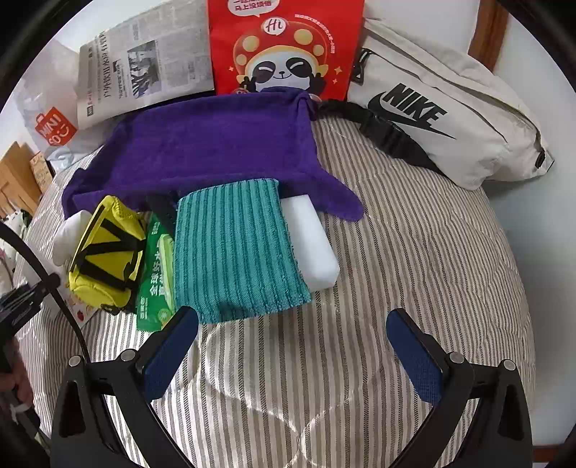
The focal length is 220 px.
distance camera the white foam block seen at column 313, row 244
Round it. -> 16 cm or so.
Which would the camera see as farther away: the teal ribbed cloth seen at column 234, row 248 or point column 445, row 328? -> Point column 445, row 328 is the more distant one.
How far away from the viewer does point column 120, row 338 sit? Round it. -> Roughly 14 cm from the viewpoint.
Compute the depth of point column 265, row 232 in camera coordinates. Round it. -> That's 15 cm.
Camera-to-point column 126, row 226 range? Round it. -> It's about 18 cm away.
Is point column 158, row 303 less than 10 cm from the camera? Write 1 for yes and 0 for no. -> 0
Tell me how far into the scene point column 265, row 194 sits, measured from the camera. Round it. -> I'd estimate 17 cm.
